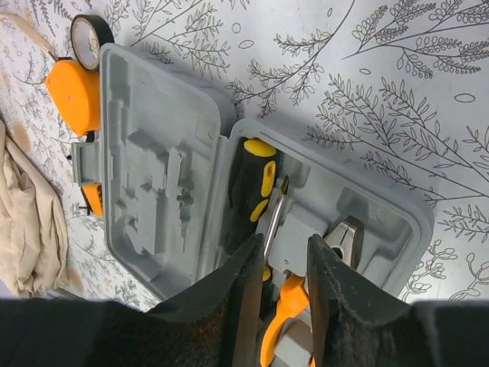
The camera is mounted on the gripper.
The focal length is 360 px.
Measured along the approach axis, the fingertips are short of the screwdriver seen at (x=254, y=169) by 5.6 cm.
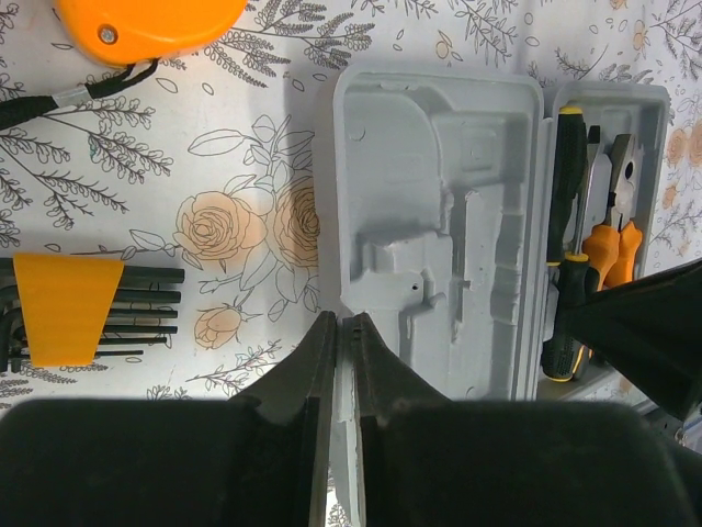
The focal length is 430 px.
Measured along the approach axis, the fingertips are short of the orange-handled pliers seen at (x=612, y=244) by 9.8 cm.
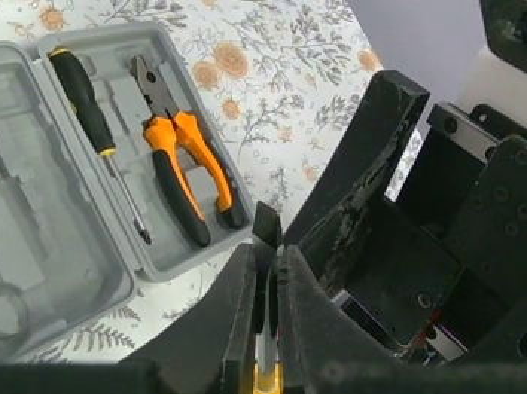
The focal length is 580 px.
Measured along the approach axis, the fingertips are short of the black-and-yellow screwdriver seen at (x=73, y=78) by 24.7 cm.
